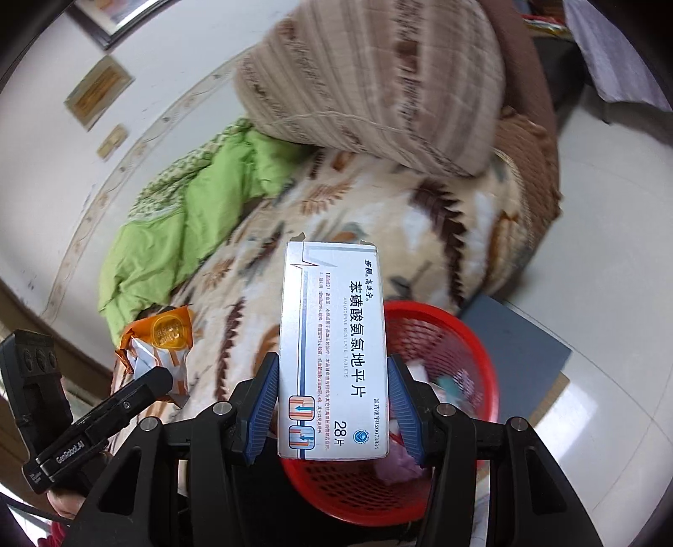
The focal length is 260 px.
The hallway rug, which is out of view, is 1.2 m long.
What is the depth value of the grey board at [517, 341]?
11.9 inches
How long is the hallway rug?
1.2 m
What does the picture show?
A black and blue gripper holds a white medicine box with Chinese text above a red basket, next to a bed with a patterned cover.
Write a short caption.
A gripper holds a medicine box above a red basket beside a bed.
Estimate how far from the lens the spot at [404, 94] is.
8.7 inches
Straight-line distance, the grey board at [517, 341] to the spot at [450, 139]?
11.5 inches
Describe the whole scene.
A gripper holds a white medicine box over a red plastic basket with some items inside. Beside it is a bed with a leaf-patterned cover, a bright green cloth and a striped cushion or pillow. The floor is pale and shiny, and frames hang on the white wall.
Depth estimate for the spot at [438, 317], please.
8.5 inches
